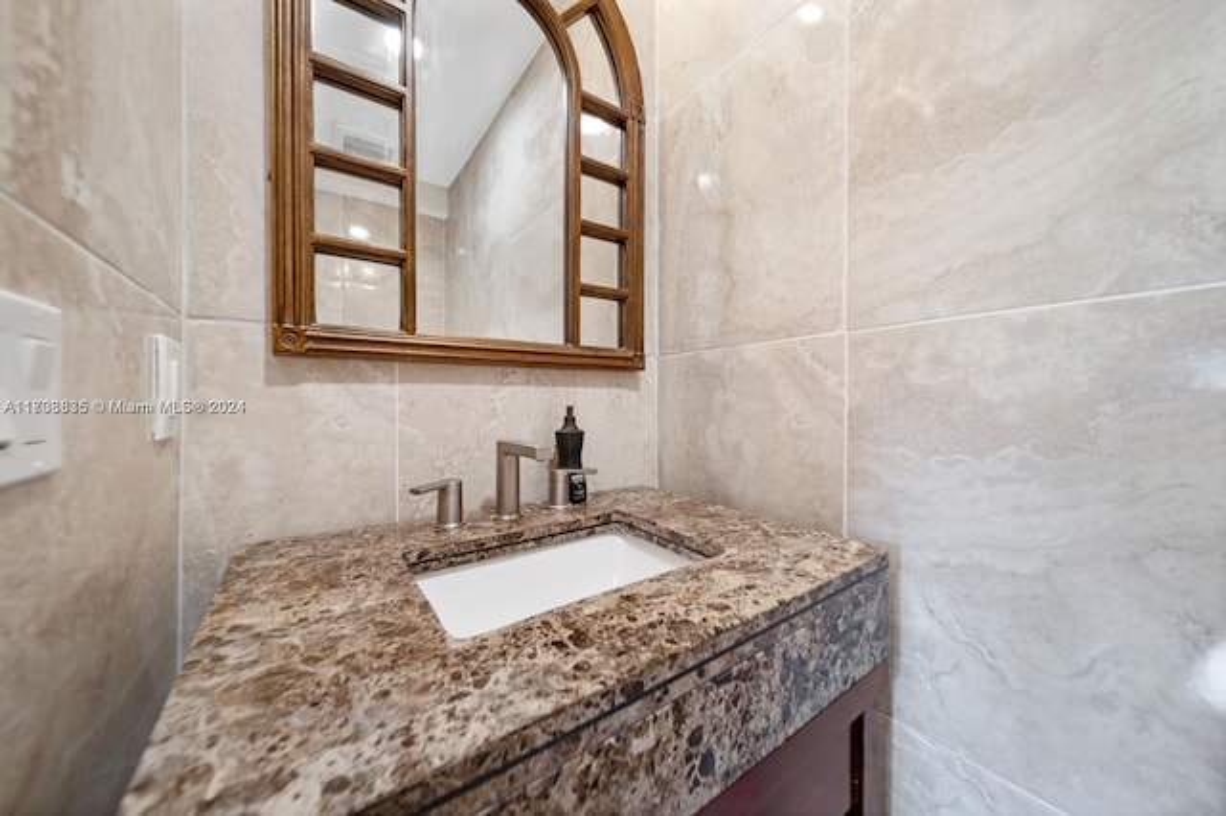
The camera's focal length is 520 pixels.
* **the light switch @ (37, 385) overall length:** 7.0 cm
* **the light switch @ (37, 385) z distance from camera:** 35.8 cm
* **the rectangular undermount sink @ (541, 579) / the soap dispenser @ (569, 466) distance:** 19.7 cm
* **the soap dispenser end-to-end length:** 16.3 cm
